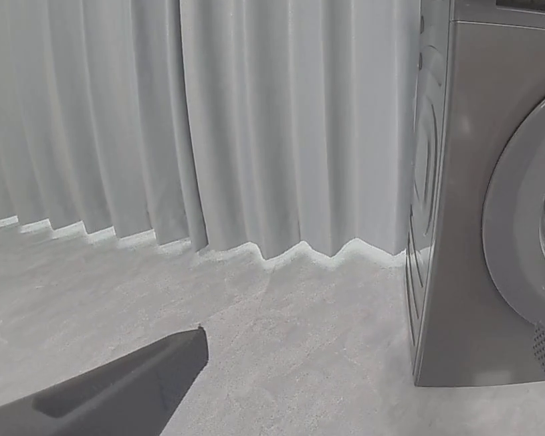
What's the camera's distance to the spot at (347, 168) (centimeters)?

About 104.7 centimeters.

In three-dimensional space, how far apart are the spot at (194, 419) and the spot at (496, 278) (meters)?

About 0.651 meters.

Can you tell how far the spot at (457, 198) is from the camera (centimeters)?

About 45.3 centimeters.

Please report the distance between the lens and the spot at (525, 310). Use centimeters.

About 49.8 centimeters.

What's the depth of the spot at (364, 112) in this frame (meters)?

About 0.942 meters.

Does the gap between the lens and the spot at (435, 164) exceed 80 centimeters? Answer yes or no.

No.

